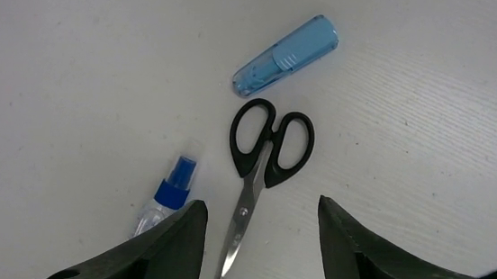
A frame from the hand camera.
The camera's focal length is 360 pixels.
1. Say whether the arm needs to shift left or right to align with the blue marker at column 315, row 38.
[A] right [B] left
A
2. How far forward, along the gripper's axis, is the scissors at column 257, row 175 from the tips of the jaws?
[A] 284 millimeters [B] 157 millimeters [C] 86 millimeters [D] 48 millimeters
C
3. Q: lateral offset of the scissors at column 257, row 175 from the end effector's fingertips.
7 millimeters left.
